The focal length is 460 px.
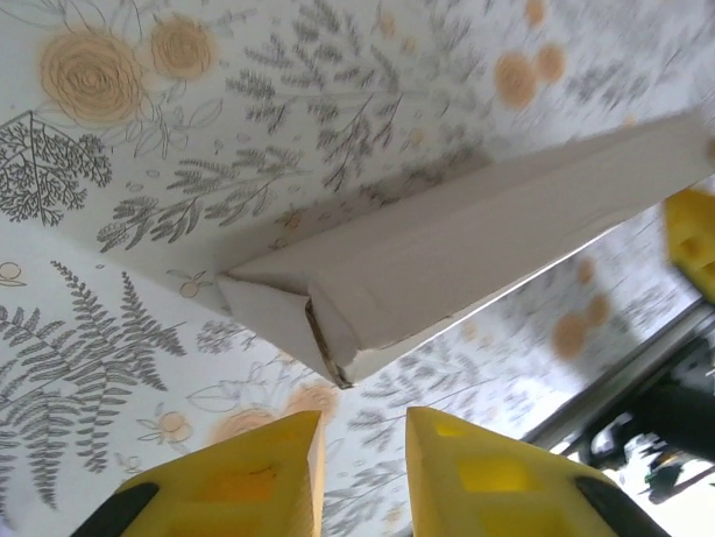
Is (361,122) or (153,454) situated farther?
(361,122)

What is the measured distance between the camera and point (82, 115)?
198 mm

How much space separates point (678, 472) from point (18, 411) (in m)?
0.54

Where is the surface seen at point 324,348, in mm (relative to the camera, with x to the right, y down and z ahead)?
(-9, 21, 121)

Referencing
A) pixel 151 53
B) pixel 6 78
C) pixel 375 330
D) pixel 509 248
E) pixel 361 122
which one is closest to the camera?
pixel 375 330

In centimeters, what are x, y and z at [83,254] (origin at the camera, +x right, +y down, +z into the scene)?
(-12.4, -0.6, 20.3)

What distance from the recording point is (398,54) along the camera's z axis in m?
0.27

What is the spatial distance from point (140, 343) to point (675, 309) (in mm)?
472

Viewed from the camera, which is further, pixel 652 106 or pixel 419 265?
pixel 652 106

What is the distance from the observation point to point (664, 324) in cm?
43.1

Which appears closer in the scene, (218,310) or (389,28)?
(218,310)

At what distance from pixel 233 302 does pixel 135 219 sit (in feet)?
0.20

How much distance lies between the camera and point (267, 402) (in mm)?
250

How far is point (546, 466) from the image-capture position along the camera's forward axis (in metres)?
0.07

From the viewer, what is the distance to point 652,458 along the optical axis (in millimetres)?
431

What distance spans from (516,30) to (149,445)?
34.5 cm

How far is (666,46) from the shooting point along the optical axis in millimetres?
400

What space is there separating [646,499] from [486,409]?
256 mm

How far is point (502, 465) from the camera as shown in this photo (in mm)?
72

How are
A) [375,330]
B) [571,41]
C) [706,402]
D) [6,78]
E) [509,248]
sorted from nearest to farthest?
[375,330] < [509,248] < [6,78] < [571,41] < [706,402]

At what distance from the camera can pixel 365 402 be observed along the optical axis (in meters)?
0.28

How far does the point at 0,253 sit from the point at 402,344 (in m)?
0.18

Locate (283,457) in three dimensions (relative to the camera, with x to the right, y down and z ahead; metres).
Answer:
(-0.012, 0.030, 0.072)
